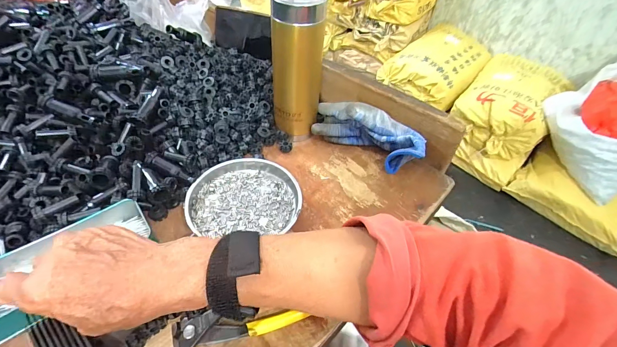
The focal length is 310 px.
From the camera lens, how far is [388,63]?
1564 mm

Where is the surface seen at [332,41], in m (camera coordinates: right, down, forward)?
(0.154, -0.850, 1.977)

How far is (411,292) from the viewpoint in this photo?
0.187 meters

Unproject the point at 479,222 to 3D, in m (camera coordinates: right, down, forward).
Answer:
(0.766, 0.218, 1.370)

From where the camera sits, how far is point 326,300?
0.662 feet

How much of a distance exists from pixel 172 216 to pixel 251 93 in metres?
0.222

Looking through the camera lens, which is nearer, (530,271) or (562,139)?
(530,271)

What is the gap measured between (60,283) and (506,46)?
6.254ft

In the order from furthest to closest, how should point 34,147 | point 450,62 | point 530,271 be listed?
point 450,62 > point 34,147 > point 530,271

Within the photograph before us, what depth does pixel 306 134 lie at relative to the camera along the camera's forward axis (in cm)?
46.0

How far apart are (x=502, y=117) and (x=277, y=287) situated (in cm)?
129.2

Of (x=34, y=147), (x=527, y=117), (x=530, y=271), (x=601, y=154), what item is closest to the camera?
(x=530, y=271)

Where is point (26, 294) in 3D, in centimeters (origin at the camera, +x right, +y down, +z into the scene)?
(-17.6, 7.5, 19.1)

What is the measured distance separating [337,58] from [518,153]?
3.963 ft

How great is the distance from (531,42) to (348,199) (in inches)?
62.13

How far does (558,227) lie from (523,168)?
31.2 centimetres

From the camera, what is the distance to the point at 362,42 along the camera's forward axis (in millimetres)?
1841

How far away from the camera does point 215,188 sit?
0.385 metres

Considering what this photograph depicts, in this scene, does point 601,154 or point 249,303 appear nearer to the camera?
point 249,303

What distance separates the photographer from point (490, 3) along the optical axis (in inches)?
59.10

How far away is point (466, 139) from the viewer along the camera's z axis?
53.54 inches

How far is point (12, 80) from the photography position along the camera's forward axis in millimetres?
383
